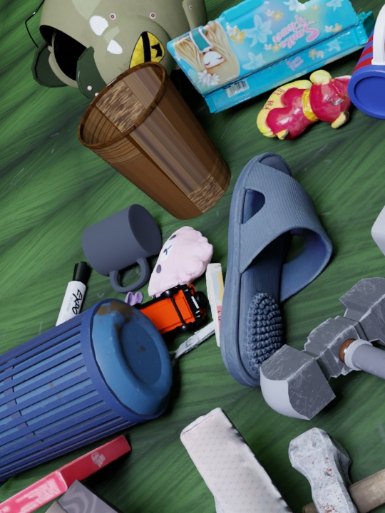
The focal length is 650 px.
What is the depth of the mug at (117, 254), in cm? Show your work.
Edges: (87, 262), (159, 226)
True size ~ 10.4 cm
Size in pixels = sqrt((159 - 87)**2 + (262 - 226)**2) = 80 px
Distance from the camera = focal length * true size / size in pixels = 650 * 10.4 / 80 = 84.5 cm
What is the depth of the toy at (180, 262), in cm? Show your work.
Edges: (192, 227), (154, 297)
True size ~ 9.3 cm
Size in pixels = sqrt((192 - 154)**2 + (297 - 227)**2) = 80 px
Distance from the camera = focal length * true size / size in pixels = 650 * 9.3 / 80 = 75.6 cm
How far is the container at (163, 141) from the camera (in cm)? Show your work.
Edges: (99, 91), (226, 191)
True size ~ 20.2 cm
Size in pixels = sqrt((226 - 99)**2 + (191 - 91)**2) = 162 px
Distance from the camera = focal length * true size / size in pixels = 650 * 20.2 / 162 = 81.0 cm
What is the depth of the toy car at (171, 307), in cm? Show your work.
Edges: (152, 322), (206, 297)
True size ~ 6.7 cm
Size in pixels = sqrt((206 - 152)**2 + (322 - 297)**2) = 60 px
Distance from the camera = focal length * true size / size in pixels = 650 * 6.7 / 60 = 72.6 cm
